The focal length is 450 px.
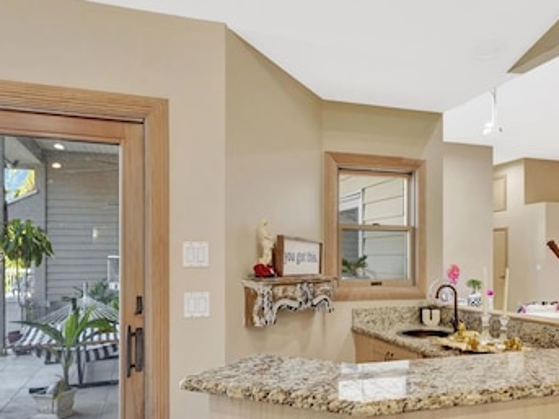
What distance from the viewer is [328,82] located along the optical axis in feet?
9.99

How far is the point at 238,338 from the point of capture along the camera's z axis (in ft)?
8.04

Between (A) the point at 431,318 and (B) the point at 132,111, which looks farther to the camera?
(A) the point at 431,318

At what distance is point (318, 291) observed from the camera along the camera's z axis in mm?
2854

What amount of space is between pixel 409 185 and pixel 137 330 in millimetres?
2398

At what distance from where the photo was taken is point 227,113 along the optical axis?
2401 mm

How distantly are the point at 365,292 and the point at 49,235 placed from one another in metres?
2.10

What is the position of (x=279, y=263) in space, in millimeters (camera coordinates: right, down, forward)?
(10, 318, 2601)

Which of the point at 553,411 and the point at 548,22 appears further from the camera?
the point at 548,22

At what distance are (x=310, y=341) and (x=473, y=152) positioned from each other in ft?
13.5

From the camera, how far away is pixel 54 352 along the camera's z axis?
2.18 metres

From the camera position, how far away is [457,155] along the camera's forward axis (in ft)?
19.1

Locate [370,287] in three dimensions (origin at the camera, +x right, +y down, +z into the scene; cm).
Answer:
(71, 60, 337)

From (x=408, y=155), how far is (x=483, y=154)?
115 inches

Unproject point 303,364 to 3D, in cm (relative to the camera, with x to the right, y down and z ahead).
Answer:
(7, 43, 122)

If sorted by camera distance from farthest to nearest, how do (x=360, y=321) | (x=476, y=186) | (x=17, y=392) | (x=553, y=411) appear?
(x=476, y=186) > (x=360, y=321) > (x=17, y=392) > (x=553, y=411)

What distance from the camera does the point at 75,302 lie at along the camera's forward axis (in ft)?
7.19

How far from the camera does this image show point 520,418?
1.03 m

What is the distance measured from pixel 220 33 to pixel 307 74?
0.73m

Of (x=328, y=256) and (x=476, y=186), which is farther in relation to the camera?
(x=476, y=186)

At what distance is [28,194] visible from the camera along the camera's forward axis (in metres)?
2.20

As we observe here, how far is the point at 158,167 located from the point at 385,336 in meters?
1.78

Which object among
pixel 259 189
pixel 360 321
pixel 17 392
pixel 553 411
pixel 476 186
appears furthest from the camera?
pixel 476 186
